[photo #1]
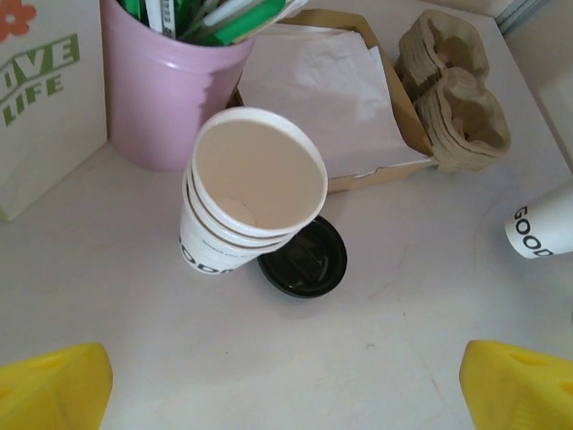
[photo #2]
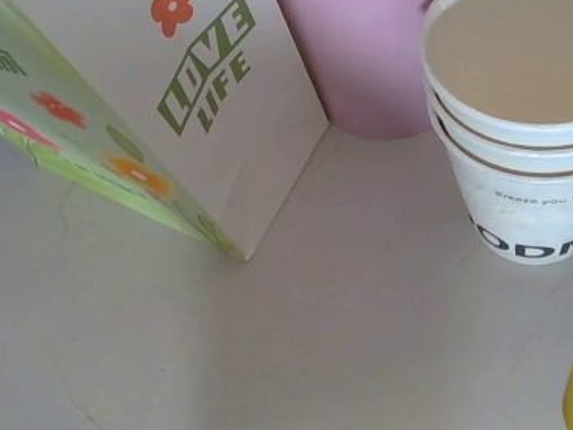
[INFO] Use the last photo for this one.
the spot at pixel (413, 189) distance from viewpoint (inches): 14.5
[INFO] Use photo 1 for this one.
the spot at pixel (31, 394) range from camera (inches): 2.6
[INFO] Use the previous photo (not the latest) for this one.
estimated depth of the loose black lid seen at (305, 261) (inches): 14.9
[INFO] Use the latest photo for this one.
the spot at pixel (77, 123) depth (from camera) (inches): 10.8
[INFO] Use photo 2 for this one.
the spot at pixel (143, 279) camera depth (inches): 15.4
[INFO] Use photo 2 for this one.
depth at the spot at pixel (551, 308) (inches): 12.5
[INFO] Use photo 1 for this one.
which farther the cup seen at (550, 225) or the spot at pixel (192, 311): cup seen at (550, 225)
